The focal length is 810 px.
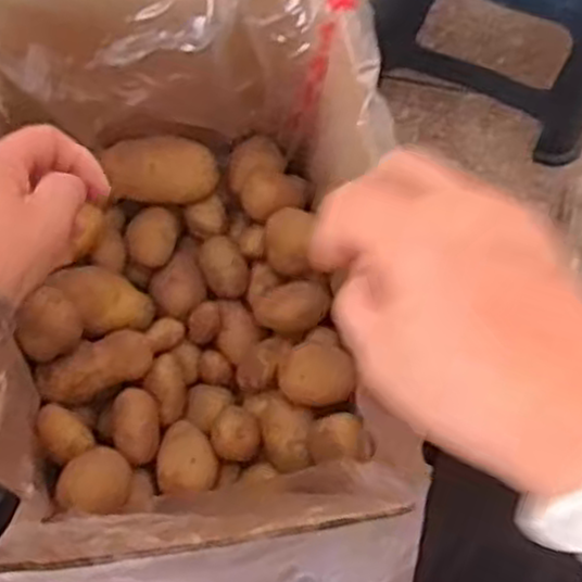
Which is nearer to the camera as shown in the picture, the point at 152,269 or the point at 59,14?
the point at 59,14

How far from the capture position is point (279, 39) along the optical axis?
24.57 inches

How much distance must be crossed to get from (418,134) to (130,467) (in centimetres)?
48.8

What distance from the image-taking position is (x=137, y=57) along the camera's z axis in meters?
0.659

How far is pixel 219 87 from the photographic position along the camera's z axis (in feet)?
2.338

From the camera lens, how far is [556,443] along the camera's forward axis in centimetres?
24.2

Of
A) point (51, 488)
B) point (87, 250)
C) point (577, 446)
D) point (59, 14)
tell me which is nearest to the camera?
point (577, 446)

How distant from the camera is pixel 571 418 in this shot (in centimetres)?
24.0

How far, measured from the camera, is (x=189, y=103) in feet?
2.346

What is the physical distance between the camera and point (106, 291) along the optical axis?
0.755 m

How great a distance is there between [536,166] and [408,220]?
70.4cm

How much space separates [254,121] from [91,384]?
0.291 meters

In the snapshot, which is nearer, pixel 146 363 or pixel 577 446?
pixel 577 446

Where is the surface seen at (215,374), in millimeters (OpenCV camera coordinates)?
(-75, 82, 794)

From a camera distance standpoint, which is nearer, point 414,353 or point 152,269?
point 414,353

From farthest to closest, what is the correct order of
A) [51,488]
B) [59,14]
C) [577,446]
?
[51,488] → [59,14] → [577,446]

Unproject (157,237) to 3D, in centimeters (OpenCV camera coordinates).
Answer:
(-13.0, -5.2, 78.8)

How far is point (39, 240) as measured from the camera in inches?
14.58

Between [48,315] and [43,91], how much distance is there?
184 mm

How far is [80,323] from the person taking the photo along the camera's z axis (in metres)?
0.720

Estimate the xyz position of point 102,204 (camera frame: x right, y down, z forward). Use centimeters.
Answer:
(-18.2, -8.3, 78.2)

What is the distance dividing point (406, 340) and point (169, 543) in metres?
0.279

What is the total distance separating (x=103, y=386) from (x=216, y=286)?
15.3cm
